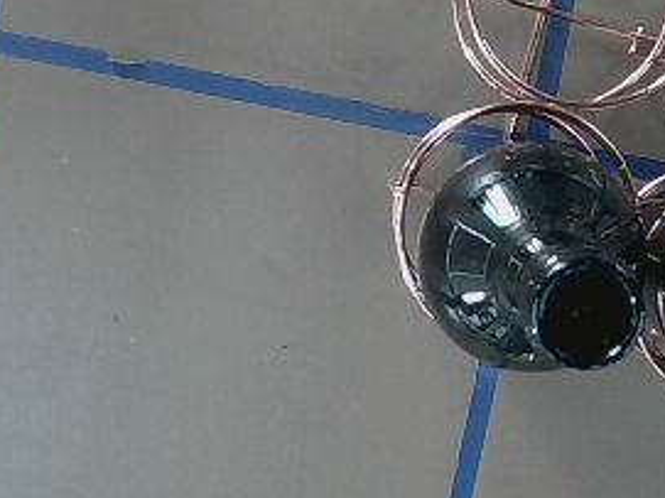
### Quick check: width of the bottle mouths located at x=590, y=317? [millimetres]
approximately 24 mm

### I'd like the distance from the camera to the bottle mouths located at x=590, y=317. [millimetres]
approximately 255 mm

